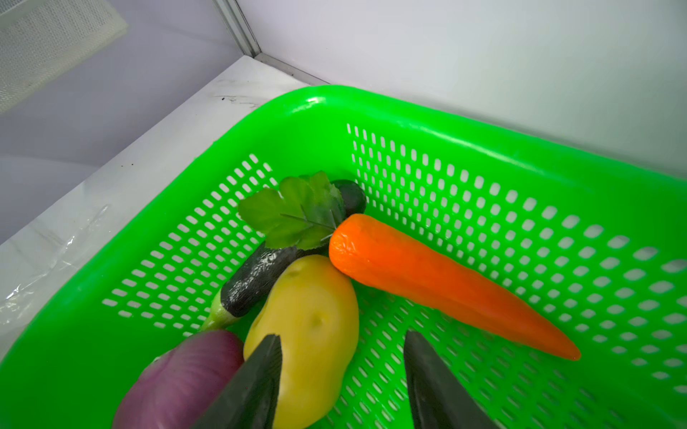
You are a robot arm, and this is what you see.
If this photo were flipped horizontally, which side of the purple onion would the carrot appear on, left or right?
(a) left
(b) right
-> a
Suppose you trimmed away the right half of the picture. Would most of the purple onion remain?
(a) yes
(b) no
-> a
If a horizontal line swept up the image from its bottom edge, which would it touch first, the carrot or the purple onion?
(a) the carrot
(b) the purple onion
-> b
If the eggplant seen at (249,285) is going to bump into the carrot by moving sideways, it has to move which way in the picture, right or left?
(a) right
(b) left
-> a
Rejecting the object shown higher in the frame, which of the purple onion or the eggplant would be chosen?
(a) the purple onion
(b) the eggplant
-> a
